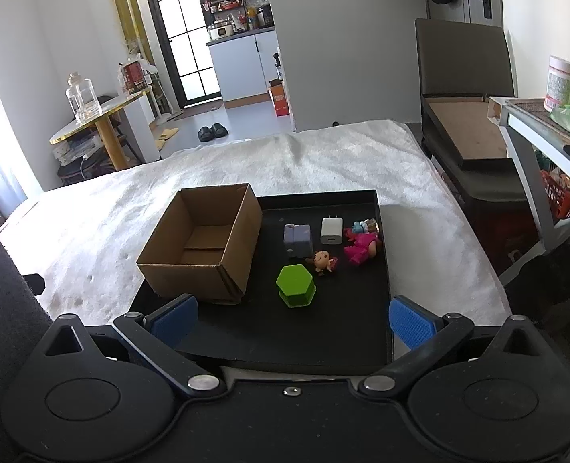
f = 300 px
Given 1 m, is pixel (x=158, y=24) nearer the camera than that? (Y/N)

N

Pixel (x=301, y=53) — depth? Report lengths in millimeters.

1467 mm

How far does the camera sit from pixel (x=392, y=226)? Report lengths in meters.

0.497 m

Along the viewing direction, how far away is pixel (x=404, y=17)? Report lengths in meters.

1.251 m

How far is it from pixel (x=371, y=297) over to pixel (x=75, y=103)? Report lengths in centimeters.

121.2 cm

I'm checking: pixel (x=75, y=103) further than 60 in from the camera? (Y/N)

N

